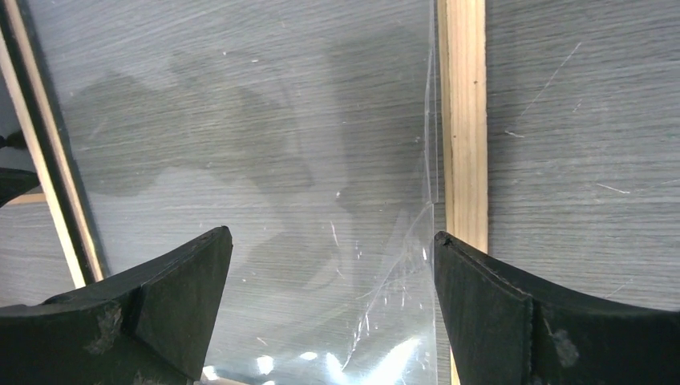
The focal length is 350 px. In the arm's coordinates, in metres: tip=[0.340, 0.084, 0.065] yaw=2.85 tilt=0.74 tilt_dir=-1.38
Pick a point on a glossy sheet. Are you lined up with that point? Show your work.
Glossy sheet: pixel (248, 114)
Where the gripper would land if it went straight down: (365, 208)
Gap right in the image: about -0.074 m
Gap up in the image: about 0.052 m
Image right, in the arm's axes = (cos(yaw), sin(yaw)) = (cos(2.85), sin(2.85)) = (-0.958, 0.287)
Image up, in the arm's axes = (-sin(yaw), cos(yaw)) = (-0.287, -0.958)
Move = gap right * image right + gap up * image up = -0.074 * (-0.958, 0.287) + 0.052 * (-0.287, -0.958) = (0.056, -0.071) m
Target = tip + move = (0.340, 0.084) + (0.056, -0.071) = (0.396, 0.013) m
Distance to move = sqrt(0.056^2 + (-0.071)^2) = 0.090 m
Lined up (within 0.02 m)? 0.090 >= 0.02, so no
